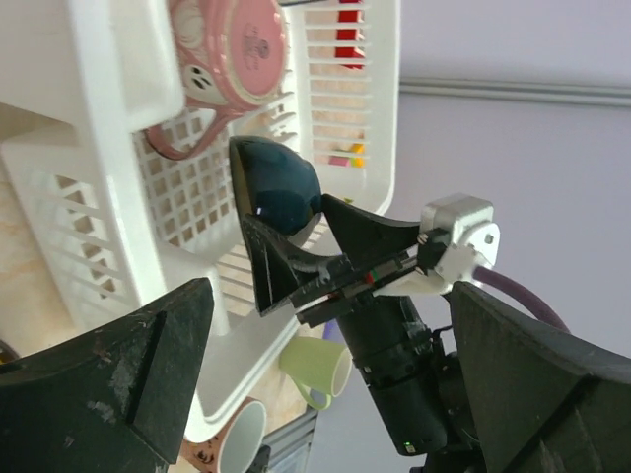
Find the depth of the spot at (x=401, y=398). 278 millimeters.
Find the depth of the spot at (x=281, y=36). 310 millimeters.
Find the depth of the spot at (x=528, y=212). 805 millimeters.
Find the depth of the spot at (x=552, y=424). 79 millimeters.
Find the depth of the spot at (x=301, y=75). 548 millimeters.
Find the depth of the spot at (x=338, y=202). 370 millimeters.
